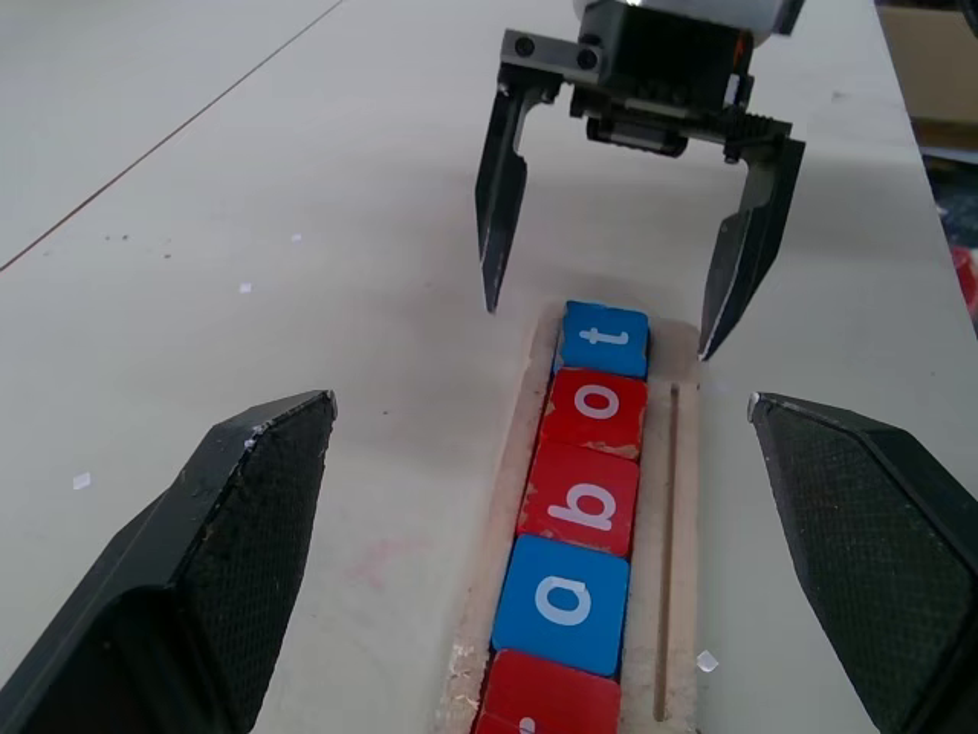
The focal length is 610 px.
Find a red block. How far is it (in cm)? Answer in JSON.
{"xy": [546, 707], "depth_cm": 13.8}
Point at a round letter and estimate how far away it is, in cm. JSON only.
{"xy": [561, 601], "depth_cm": 15.5}
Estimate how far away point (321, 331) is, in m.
0.23
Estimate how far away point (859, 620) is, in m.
0.07
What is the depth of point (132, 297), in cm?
23.7
